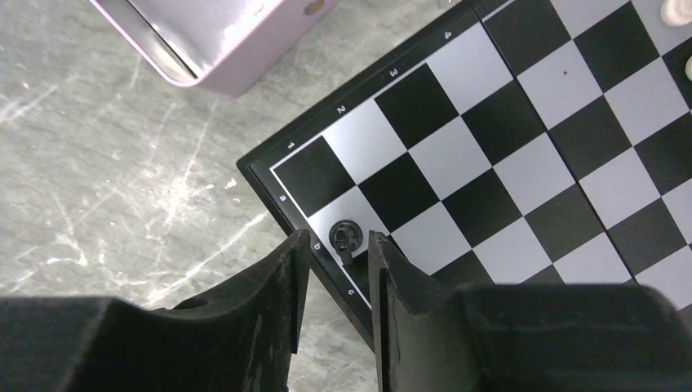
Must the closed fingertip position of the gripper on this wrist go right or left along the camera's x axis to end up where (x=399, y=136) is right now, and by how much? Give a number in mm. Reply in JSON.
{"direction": "right", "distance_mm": 30}

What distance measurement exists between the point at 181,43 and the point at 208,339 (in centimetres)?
19.0

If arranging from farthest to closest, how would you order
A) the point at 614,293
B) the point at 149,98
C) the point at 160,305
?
the point at 160,305 → the point at 149,98 → the point at 614,293

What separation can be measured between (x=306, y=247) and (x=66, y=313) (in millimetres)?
116

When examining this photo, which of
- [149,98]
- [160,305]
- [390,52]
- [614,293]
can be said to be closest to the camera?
[614,293]

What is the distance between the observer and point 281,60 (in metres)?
0.192

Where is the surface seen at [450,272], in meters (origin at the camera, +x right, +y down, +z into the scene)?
(0.053, 0.042, 0.192)

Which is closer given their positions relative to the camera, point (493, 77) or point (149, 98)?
point (493, 77)

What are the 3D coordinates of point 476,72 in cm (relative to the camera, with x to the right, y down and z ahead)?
(6.1, -6.1, 17.5)

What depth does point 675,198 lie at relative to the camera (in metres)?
0.183

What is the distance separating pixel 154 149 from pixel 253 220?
6.9cm

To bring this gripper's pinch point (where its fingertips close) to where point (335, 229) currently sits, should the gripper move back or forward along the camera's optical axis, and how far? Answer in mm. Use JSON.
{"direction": "forward", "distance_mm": 37}

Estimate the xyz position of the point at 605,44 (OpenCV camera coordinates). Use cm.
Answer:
(12.4, -7.3, 17.2)

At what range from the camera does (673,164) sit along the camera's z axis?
18.1 centimetres

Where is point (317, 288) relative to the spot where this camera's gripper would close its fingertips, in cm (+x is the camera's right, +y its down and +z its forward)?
(-1.5, 3.8, 6.4)

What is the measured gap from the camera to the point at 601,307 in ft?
0.110

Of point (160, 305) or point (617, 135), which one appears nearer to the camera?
point (617, 135)

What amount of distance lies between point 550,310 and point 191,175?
204 mm

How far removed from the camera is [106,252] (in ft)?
0.695

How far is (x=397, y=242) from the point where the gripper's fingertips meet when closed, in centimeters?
5.1

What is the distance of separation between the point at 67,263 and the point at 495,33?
0.903 ft

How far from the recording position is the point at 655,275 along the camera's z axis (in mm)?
191

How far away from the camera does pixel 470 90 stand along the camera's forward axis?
0.177m

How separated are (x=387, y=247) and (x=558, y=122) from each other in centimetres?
12.0

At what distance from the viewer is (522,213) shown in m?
0.186

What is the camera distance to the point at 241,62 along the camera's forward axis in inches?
6.27

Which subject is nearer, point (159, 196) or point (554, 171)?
point (554, 171)
